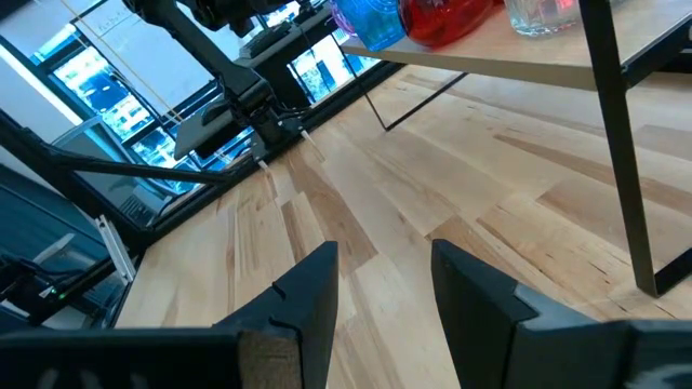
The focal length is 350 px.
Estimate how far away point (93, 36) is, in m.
2.65
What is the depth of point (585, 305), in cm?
21.6
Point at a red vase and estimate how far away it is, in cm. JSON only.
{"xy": [438, 21], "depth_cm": 23.9}
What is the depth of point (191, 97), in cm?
299.0
